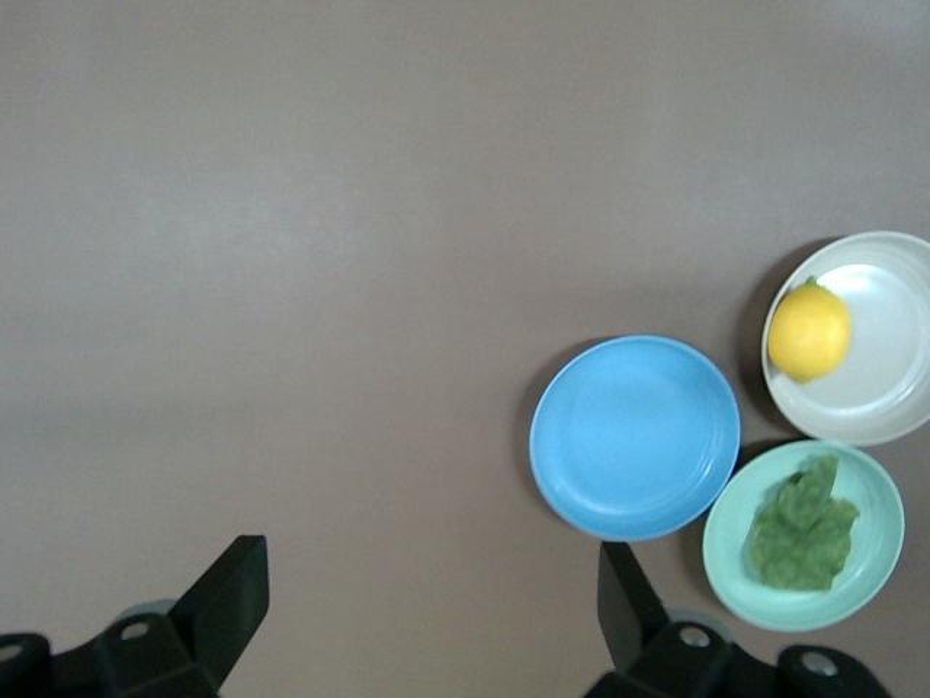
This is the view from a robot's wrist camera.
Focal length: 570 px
For horizontal alignment with the stationary gripper, must the blue plate at pixel [634, 435] be moved to the left? (yes/no) Answer: Yes.
In image terms, is the needed movement of the lemon at pixel [811, 323] to the left or to the right to align it with the gripper? Answer: Left.
On screen, relative to the lemon at pixel [811, 323], is the blue plate at pixel [634, 435] up or down? Answer: Down.
